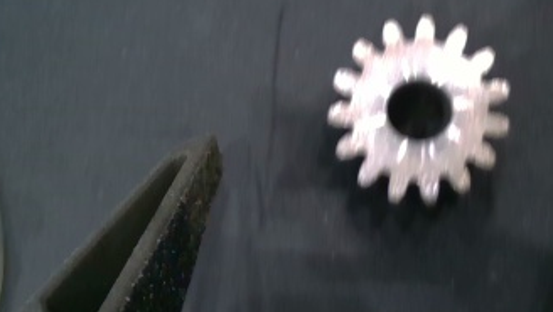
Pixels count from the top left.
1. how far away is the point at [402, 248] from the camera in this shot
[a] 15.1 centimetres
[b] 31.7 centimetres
[a] 15.1 centimetres
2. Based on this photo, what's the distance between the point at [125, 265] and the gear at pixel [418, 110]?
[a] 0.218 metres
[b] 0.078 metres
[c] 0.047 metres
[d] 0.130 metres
[b] 0.078 metres
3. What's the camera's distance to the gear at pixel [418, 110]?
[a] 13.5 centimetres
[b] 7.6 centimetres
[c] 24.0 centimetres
[a] 13.5 centimetres
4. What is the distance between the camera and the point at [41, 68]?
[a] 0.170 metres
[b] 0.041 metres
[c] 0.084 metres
[a] 0.170 metres
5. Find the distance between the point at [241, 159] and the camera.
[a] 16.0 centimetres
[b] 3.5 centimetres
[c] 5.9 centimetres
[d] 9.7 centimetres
[a] 16.0 centimetres
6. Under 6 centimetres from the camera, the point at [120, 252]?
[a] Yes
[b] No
[b] No
